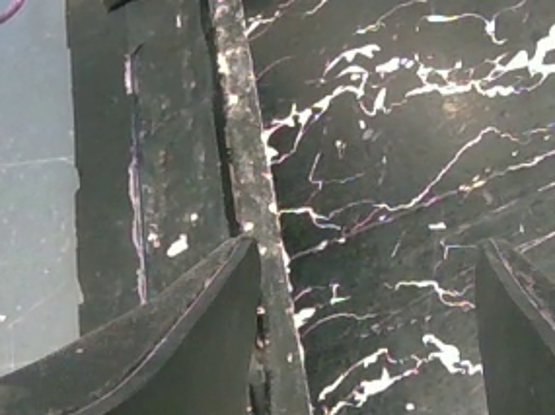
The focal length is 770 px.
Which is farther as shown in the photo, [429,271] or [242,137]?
[242,137]

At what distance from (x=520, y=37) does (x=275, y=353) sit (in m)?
0.209

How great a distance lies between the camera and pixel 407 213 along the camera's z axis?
15.17 inches

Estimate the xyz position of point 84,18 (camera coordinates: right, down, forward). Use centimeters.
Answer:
(-14.6, -14.5, 59.6)

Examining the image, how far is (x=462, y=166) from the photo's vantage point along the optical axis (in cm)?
37.4

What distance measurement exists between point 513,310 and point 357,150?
1.025ft

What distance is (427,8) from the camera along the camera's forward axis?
0.412 metres

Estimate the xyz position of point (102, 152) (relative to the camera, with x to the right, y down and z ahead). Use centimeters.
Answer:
(-11.8, -3.8, 53.8)

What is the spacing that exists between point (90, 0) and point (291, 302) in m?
0.316

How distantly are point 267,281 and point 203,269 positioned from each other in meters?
0.302

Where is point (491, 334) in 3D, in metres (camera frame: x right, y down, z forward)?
(0.035, 0.021, 0.125)

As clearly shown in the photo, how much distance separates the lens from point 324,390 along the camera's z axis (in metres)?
0.387

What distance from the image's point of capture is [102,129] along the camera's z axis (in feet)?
1.787

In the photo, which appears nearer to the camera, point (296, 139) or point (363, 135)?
point (363, 135)

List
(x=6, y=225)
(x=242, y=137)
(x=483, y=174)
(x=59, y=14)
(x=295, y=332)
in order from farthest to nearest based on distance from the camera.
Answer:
(x=59, y=14) → (x=6, y=225) → (x=242, y=137) → (x=295, y=332) → (x=483, y=174)

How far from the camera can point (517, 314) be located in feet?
0.338

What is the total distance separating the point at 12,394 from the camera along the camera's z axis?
0.080 meters

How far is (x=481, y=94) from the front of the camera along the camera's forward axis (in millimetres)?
378

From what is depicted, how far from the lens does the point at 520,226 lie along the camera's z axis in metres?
0.348

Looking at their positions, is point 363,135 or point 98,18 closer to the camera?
point 363,135

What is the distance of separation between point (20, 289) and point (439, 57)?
1.072ft

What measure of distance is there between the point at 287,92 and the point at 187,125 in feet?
0.263

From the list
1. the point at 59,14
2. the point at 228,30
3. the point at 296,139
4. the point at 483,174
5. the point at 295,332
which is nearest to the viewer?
the point at 483,174
